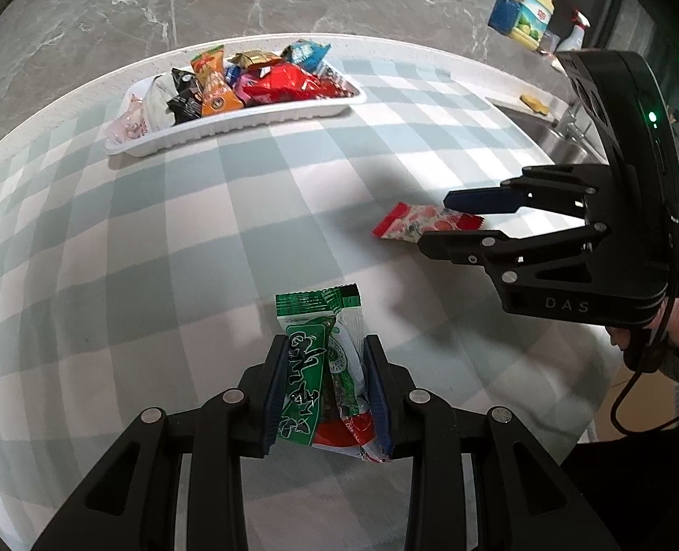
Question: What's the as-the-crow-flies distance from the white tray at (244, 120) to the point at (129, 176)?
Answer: 4.8 inches.

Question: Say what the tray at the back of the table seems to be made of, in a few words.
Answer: White plastic

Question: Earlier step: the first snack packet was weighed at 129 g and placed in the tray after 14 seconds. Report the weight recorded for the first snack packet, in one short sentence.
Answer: The first snack packet weighed 129 g.

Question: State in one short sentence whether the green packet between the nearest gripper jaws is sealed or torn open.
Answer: The green packet looks sealed.

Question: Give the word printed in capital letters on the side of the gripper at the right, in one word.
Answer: DAS

